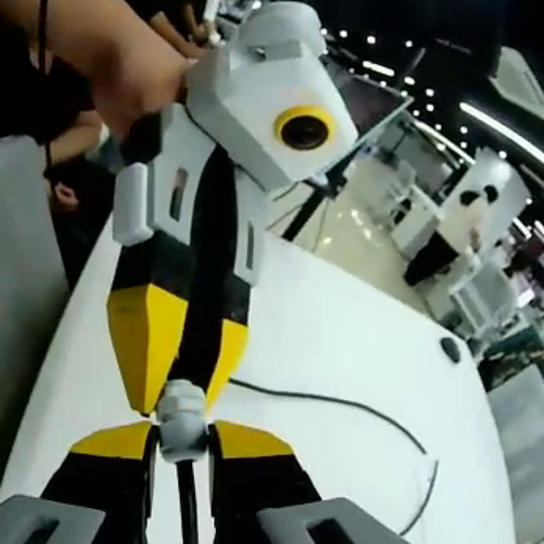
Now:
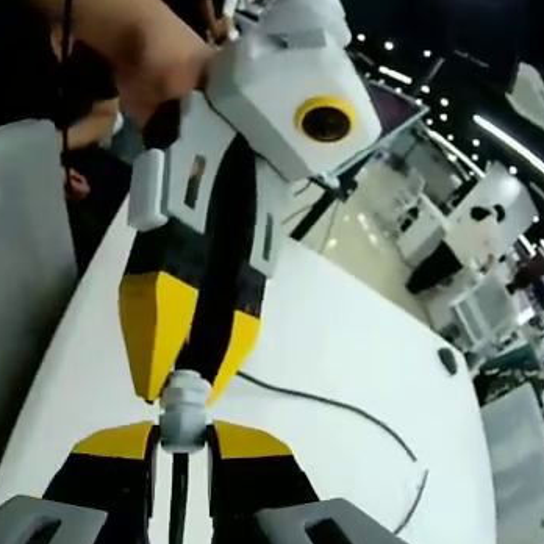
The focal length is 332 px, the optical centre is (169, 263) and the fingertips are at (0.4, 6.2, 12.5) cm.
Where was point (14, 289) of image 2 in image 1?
[6, 307]
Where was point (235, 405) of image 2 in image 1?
[235, 408]
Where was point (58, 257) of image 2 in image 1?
[48, 271]
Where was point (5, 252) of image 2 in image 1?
out of view
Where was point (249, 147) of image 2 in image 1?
[229, 158]
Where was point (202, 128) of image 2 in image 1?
[183, 141]
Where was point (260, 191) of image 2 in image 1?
[240, 201]
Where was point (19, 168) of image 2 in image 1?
[3, 185]
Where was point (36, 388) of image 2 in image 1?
[34, 405]
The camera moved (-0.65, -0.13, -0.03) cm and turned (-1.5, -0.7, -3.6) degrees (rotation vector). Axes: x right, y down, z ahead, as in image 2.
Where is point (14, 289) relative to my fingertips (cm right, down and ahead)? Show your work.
In image 1: (6, 307)
Lens distortion: too large to triangulate
Depth by eye: about 28.8 cm
Right of the camera: about -14.6 cm
Down from the camera: about 2.5 cm
From the fingertips = (right, down, depth) - fingertips = (-14.6, 2.5, 28.8) - (0.4, 6.2, 12.5) = (-15.0, -3.7, 16.3) cm
Between the fingers? no
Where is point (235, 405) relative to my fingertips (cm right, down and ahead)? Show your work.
In image 1: (235, 408)
Lens distortion: too large to triangulate
Depth by eye: about 34.1 cm
Right of the camera: about 7.3 cm
Down from the camera: about 15.8 cm
From the fingertips = (right, down, depth) - fingertips = (7.3, 15.8, 34.1) - (0.4, 6.2, 12.5) = (6.9, 9.6, 21.6) cm
Between the fingers? no
